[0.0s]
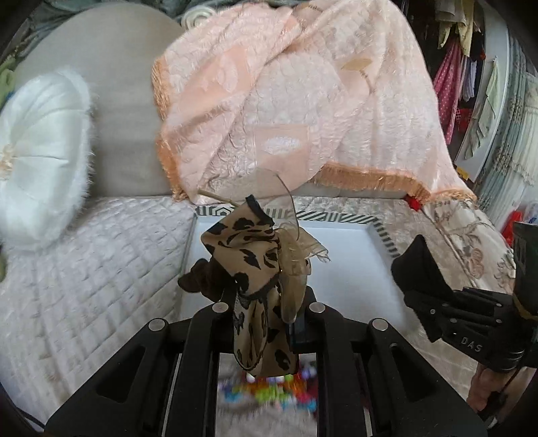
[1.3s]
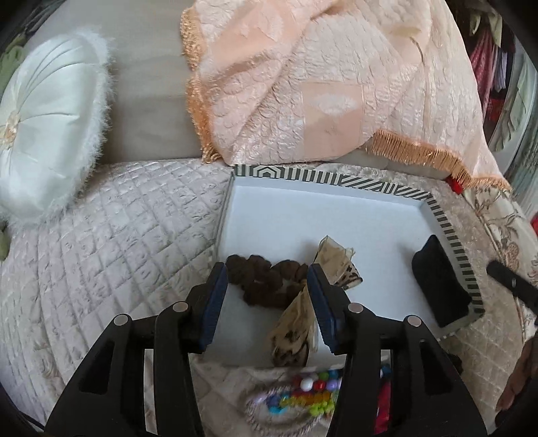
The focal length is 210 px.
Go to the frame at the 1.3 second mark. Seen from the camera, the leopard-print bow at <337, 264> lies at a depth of 18.3cm.
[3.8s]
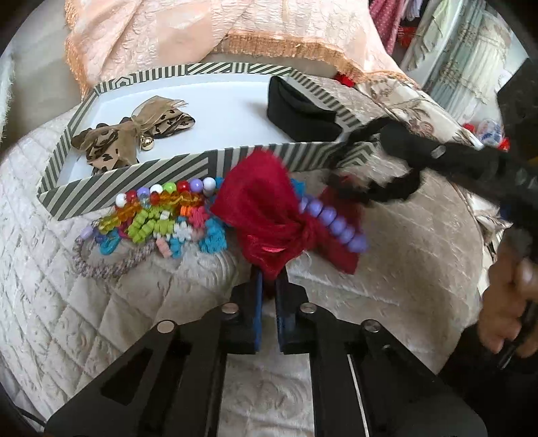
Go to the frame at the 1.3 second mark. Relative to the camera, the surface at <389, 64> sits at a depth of 23.0cm.
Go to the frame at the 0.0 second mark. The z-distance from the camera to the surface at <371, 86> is 32.2cm.
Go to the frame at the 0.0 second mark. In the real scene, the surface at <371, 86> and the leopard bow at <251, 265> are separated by 43.9cm, point to point.
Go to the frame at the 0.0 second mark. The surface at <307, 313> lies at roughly 7.9cm from the camera.
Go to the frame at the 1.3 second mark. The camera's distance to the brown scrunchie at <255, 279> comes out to 17.0cm.
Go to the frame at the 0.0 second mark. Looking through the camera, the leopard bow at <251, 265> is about 8.5cm away.
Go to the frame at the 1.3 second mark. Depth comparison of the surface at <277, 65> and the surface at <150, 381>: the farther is the surface at <277, 65>.
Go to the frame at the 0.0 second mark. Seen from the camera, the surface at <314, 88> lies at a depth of 33.5cm.
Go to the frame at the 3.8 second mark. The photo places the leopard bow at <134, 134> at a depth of 14.0cm.
